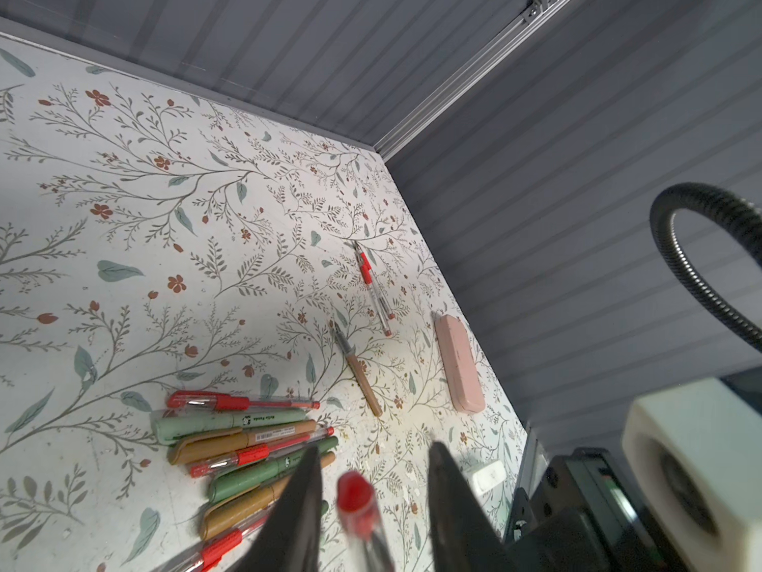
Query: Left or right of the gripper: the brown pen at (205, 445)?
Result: To bring the tool in line with the brown pen at (205, 445), nudge it left.
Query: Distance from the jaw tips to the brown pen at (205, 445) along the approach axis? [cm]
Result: Along the tool axis, the brown pen at (205, 445) sits beyond the tool tip by 11.2 centimeters.
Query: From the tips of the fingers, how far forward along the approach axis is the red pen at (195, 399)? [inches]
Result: The red pen at (195, 399) lies ahead of the gripper tips, along the gripper axis, by 5.4 inches.
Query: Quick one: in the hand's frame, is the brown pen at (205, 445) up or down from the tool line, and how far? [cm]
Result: The up/down offset of the brown pen at (205, 445) from the tool axis, in gripper coordinates, is 14.3 centimeters down.
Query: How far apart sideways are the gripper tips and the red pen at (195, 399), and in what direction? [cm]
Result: The lateral move that lines the hand up with the red pen at (195, 399) is 14.2 centimeters left.
